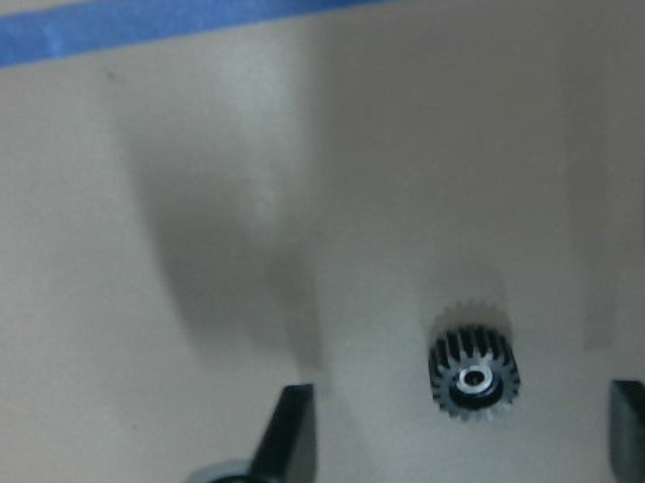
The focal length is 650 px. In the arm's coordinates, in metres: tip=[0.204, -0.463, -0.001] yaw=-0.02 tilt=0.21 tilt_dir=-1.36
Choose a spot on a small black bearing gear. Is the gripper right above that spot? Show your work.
Small black bearing gear: pixel (472, 367)
Going straight down, the gripper lands at: (460, 410)
Offset right in the image ≈ 0.003 m
Offset up in the image ≈ 0.012 m
Image right, in the arm's axes = (cos(yaw), sin(yaw)) = (cos(-0.02), sin(-0.02)) = (1.000, -0.020)
Image up, in the arm's axes = (-sin(yaw), cos(yaw)) = (0.020, 1.000)
Move = offset right × image right + offset up × image up = 0.003 × (1.000, -0.020) + 0.012 × (0.020, 1.000) = (0.003, 0.012) m
New position = tip + move = (0.204, -0.463) + (0.003, 0.012) = (0.207, -0.451) m
Distance to move = √(0.003² + 0.012²) = 0.012 m
Lined up (within 0.02 m)? 0.012 < 0.02, so yes
